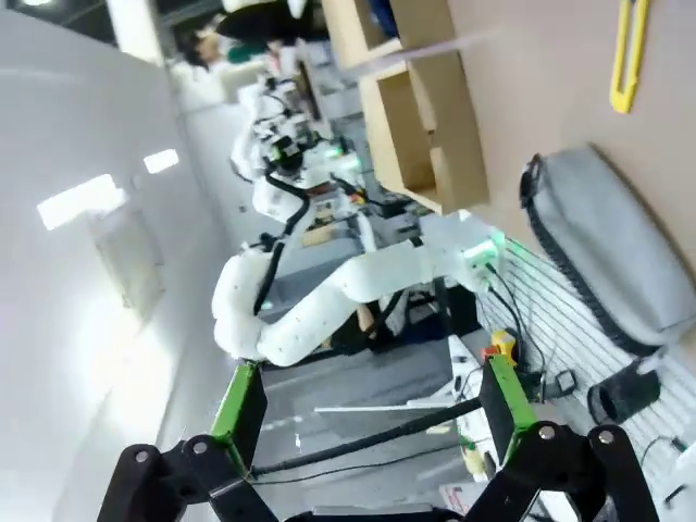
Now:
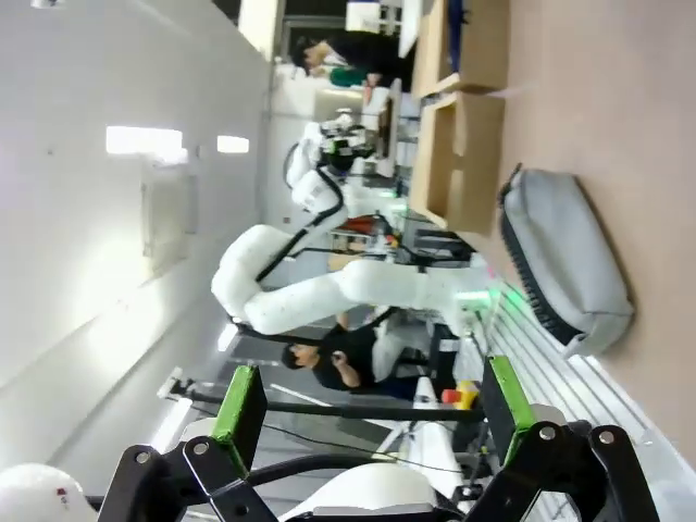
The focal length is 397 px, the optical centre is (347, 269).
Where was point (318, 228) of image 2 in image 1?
[292, 236]
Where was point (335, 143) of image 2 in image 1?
[276, 145]
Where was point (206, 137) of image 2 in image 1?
[133, 166]
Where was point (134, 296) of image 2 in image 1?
[134, 352]
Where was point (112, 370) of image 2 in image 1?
[146, 432]
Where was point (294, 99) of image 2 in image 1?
[201, 93]
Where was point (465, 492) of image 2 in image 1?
hidden
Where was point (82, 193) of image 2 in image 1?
[42, 283]
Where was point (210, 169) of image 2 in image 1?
[150, 194]
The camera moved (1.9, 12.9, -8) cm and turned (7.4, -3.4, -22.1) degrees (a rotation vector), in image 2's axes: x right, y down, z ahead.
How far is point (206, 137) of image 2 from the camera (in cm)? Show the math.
In image 1: (133, 166)
Lens distortion: too large to triangulate
Depth by eye: about 370.8 cm
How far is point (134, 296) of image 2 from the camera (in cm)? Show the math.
In image 1: (134, 352)
Lens distortion: too large to triangulate
Depth by eye: about 262.8 cm
